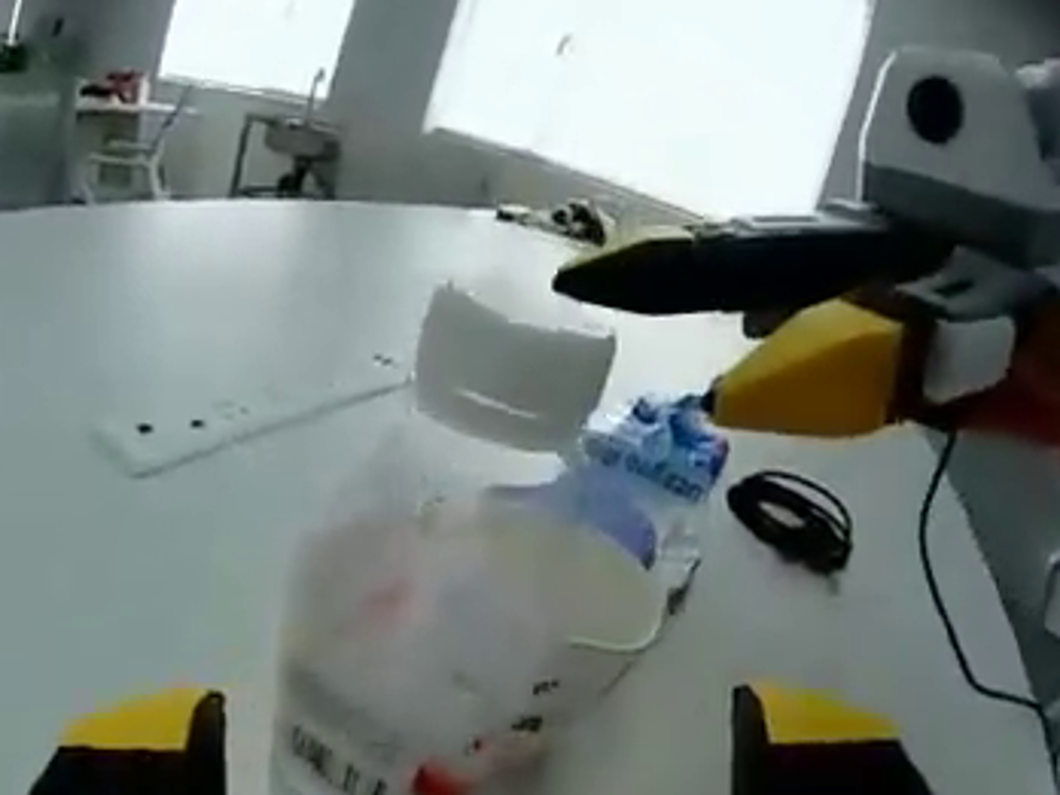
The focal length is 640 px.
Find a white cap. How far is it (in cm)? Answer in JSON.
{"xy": [510, 382], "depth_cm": 9.8}
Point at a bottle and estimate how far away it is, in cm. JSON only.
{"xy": [421, 610], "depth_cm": 10.7}
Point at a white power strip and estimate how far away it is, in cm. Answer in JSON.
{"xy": [166, 437], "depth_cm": 33.9}
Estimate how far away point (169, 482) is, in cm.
30.4
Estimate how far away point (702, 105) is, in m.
2.201
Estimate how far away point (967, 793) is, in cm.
22.7
